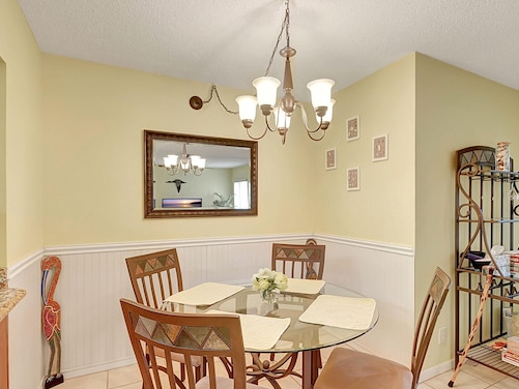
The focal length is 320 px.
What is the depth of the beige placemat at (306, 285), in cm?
217.0
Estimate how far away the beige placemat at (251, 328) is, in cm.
146.8
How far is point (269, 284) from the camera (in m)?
1.863
